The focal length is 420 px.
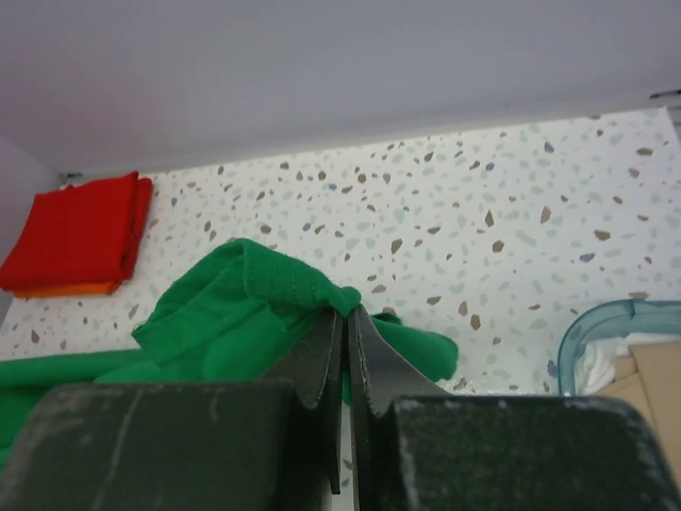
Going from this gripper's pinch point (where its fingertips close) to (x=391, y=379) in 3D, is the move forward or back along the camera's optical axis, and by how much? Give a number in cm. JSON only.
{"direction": "back", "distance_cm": 6.9}

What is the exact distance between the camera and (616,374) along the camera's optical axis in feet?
1.347

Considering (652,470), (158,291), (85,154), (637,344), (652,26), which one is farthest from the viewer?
(85,154)

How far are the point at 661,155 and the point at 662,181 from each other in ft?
0.141

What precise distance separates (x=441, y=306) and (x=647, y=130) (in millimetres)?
392

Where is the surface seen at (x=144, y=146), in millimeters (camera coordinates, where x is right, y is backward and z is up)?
(-387, -784, 218)

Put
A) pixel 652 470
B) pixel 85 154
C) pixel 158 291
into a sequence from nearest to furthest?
1. pixel 652 470
2. pixel 158 291
3. pixel 85 154

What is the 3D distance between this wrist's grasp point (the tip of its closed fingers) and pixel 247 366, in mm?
44

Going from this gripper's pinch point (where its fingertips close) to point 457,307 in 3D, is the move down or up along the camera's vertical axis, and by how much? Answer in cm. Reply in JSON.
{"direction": "down", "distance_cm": 4.1}

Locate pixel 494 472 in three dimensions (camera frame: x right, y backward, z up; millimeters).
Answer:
(10, -30, -15)

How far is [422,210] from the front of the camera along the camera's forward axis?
2.050 ft

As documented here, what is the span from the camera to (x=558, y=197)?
0.580 metres

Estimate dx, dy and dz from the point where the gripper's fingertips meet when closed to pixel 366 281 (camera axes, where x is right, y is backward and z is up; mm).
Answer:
(26, -448, -10)

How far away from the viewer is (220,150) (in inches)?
30.55

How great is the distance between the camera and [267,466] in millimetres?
33

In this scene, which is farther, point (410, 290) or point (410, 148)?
point (410, 148)

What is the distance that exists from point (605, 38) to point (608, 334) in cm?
39.4

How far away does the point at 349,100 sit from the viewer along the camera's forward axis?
65.9 cm

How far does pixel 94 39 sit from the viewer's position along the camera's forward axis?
579mm

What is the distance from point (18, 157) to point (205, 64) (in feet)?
1.635

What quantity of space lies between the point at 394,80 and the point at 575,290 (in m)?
0.387

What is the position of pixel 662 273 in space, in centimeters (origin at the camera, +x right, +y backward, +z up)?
(38.2, -50.4, -1.3)

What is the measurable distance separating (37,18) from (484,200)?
0.660 m

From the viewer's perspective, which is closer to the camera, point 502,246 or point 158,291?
point 502,246

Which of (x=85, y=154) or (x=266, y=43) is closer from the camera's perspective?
(x=266, y=43)

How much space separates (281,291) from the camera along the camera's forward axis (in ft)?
0.429

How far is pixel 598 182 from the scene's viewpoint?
574 mm
